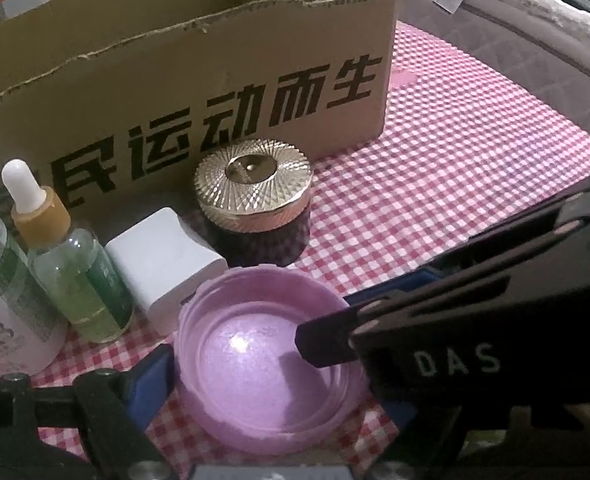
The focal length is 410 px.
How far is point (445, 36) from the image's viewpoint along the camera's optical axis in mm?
674

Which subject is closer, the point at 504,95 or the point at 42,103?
the point at 42,103

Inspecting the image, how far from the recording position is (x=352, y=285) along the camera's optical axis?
20.2 cm

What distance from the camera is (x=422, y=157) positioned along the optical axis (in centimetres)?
27.0

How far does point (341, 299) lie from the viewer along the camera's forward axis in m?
0.156

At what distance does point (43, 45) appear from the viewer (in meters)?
0.285

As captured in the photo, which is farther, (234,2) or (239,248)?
(234,2)

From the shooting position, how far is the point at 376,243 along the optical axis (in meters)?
0.220

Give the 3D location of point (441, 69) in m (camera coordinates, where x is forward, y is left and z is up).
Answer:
(0.368, -0.147, 0.169)

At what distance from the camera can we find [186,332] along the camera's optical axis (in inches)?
5.62

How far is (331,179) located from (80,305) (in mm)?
163

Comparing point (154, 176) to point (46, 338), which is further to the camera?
point (154, 176)

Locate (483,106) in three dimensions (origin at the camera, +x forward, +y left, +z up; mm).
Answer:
(320, -164, 116)

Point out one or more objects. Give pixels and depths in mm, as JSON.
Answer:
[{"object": "lid", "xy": [268, 365], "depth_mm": 150}]

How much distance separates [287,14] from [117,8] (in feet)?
0.722

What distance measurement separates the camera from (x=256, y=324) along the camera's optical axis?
16.0 cm

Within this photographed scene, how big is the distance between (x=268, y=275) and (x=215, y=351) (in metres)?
0.036

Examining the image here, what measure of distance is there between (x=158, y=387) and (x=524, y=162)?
0.281m
